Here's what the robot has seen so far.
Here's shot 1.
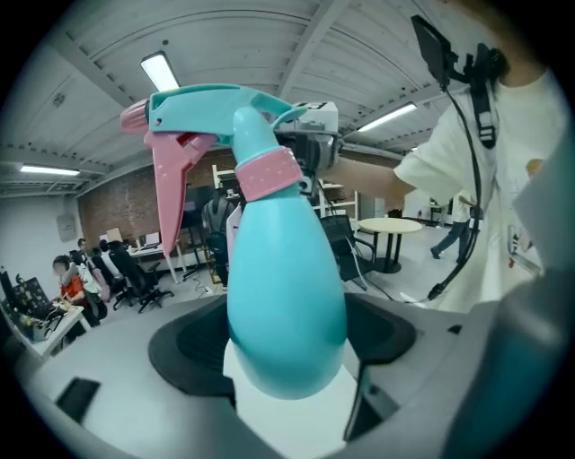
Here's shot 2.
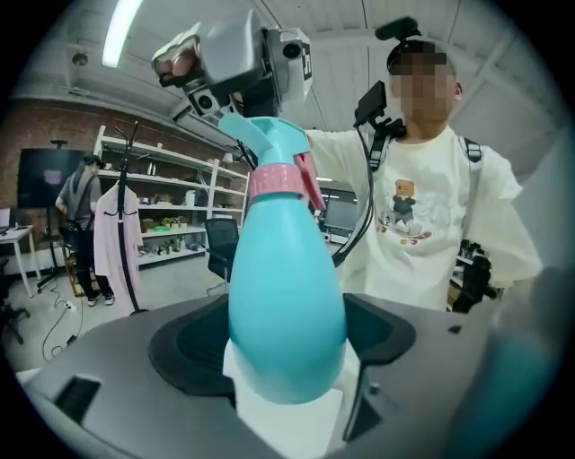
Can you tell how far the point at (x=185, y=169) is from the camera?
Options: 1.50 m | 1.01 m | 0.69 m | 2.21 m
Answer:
2.21 m
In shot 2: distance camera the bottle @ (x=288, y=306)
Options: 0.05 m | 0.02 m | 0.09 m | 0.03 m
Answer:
0.05 m
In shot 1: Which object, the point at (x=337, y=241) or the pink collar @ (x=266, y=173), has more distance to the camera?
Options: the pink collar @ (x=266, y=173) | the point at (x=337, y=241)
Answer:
the point at (x=337, y=241)
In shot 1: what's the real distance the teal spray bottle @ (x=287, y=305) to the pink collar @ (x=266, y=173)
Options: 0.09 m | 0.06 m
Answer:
0.06 m
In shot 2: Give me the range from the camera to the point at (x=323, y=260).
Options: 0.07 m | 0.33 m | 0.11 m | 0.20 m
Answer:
0.07 m
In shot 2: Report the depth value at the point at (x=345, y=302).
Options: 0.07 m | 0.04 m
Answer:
0.07 m
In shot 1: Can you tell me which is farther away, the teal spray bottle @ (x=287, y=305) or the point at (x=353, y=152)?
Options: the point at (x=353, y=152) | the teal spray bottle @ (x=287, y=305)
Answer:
the point at (x=353, y=152)
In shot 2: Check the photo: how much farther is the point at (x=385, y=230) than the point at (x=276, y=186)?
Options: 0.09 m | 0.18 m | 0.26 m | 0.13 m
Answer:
0.18 m
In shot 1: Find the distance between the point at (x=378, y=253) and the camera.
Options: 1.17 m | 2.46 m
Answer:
2.46 m
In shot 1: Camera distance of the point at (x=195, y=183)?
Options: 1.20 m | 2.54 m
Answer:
2.54 m
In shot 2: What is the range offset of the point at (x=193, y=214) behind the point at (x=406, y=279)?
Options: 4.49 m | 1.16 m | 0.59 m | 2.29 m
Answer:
2.29 m
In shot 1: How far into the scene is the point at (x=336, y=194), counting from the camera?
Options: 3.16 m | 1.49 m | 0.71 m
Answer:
3.16 m
